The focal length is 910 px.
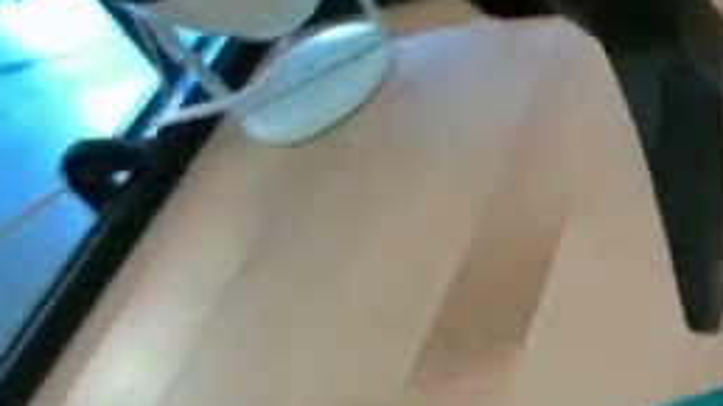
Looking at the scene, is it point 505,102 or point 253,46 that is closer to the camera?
point 505,102

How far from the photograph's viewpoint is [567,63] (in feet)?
1.56

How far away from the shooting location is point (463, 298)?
38.6 cm

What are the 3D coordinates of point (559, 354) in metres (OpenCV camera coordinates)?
(0.075, 0.057, 0.335)

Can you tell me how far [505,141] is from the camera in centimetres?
45.3

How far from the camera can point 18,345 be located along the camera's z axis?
51.7 cm

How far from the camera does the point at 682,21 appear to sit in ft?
0.56

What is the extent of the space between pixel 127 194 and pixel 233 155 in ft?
0.22

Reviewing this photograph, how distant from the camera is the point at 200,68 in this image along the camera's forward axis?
0.58 metres

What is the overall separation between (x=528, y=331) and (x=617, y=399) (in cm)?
5.6

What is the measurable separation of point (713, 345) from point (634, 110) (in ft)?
0.51

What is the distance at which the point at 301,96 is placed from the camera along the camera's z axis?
584mm

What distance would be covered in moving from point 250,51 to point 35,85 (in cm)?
332.0

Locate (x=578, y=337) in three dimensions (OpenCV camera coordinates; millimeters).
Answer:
(82, 51, 335)

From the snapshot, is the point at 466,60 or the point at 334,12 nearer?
the point at 466,60

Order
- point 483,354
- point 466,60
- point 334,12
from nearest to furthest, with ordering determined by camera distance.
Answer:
point 483,354, point 466,60, point 334,12

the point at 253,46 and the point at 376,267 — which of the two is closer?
the point at 376,267

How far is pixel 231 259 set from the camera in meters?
0.51

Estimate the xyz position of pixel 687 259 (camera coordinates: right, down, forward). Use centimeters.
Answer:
(6.4, 1.1, 17.1)

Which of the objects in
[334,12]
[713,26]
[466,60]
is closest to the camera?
[713,26]

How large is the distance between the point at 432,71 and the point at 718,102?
365mm

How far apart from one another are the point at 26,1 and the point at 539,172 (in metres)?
4.24

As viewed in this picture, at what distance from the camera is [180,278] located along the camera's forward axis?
0.52 metres
